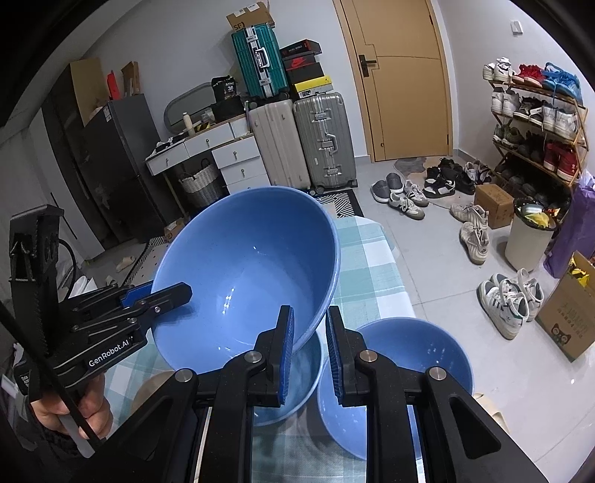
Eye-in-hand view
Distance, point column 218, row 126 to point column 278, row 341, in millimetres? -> 1946 mm
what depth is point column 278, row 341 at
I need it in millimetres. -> 89 mm
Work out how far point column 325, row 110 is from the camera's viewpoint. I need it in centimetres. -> 147.2 cm
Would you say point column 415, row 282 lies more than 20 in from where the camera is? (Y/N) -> Y
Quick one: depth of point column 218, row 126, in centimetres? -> 153.2 cm
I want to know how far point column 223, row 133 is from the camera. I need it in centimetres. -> 157.8 cm
